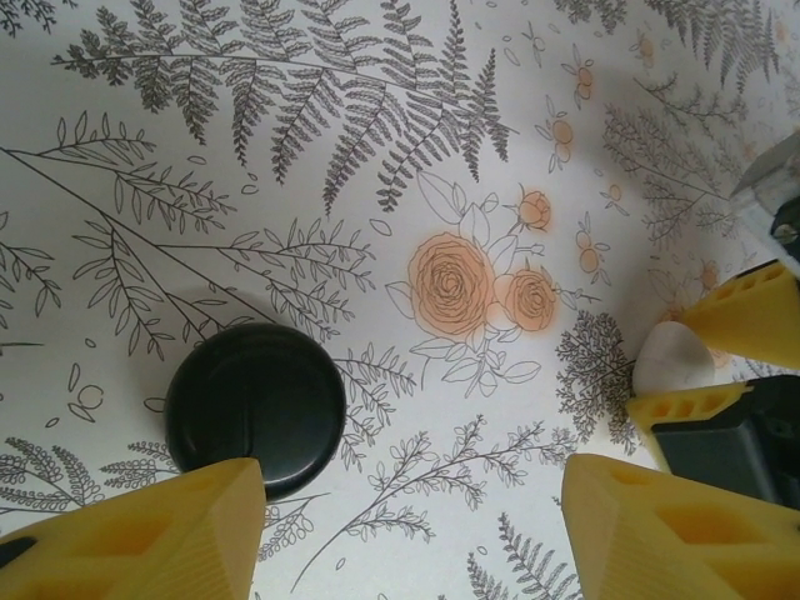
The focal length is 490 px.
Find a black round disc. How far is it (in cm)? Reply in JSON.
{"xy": [256, 406], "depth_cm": 12.8}
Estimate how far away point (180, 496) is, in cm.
7.5
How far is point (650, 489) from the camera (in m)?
0.072
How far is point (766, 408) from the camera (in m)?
0.159
